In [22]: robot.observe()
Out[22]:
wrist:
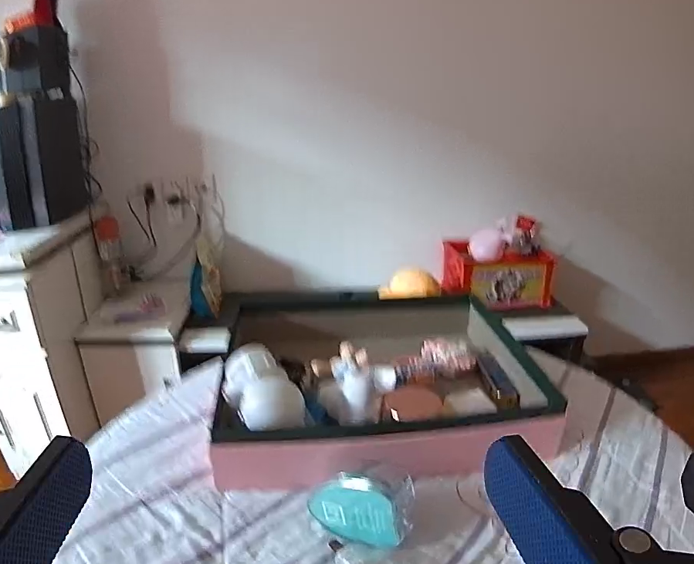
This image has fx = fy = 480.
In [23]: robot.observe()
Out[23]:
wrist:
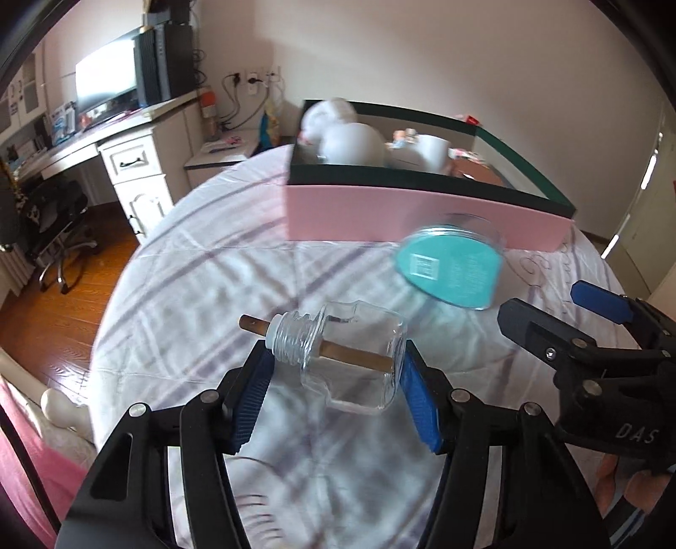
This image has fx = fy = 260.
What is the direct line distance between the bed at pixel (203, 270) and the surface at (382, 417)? 13.5 centimetres
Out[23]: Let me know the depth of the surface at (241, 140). 96.6 centimetres
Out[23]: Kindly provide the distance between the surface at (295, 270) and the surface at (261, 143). 109.0 centimetres
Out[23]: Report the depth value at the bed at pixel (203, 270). 15.3 centimetres
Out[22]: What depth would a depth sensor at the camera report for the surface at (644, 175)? 151.8 centimetres
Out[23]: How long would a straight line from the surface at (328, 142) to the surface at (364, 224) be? 6.0 centimetres
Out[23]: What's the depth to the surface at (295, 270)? 16.1 centimetres
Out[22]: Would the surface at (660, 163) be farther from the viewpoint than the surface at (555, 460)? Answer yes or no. Yes
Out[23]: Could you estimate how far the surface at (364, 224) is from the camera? 17.5 centimetres
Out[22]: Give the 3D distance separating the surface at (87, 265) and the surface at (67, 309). 16.8 centimetres
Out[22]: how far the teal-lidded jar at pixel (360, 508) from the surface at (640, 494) 22.9 centimetres
